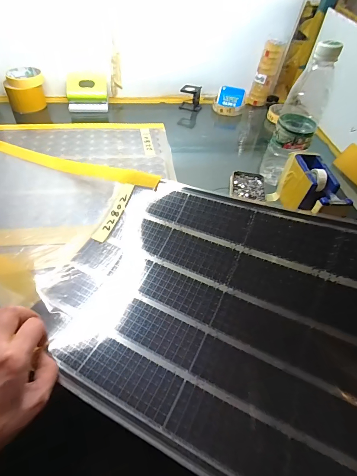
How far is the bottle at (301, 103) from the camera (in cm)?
46.9
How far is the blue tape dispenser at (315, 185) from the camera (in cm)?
45.5
